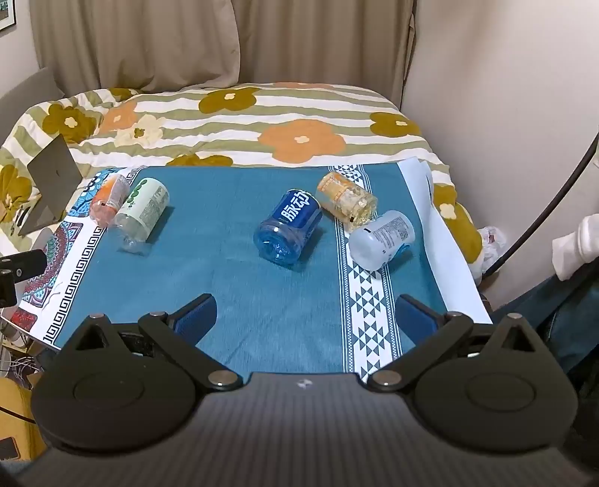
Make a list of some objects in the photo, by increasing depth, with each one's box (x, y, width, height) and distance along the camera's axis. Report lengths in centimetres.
translucent white plastic bottle: [349, 210, 66, 62]; 33.5 cm
blue plastic bottle: [253, 189, 69, 77]; 33.9 cm
translucent white plastic bottle: [113, 178, 56, 75]; 34.8 cm
clear plastic bag: [478, 226, 29, 47]; 74.1 cm
floral striped blanket: [0, 83, 483, 194]; 98.1 cm
beige curtain: [232, 0, 182, 107]; 123.0 cm

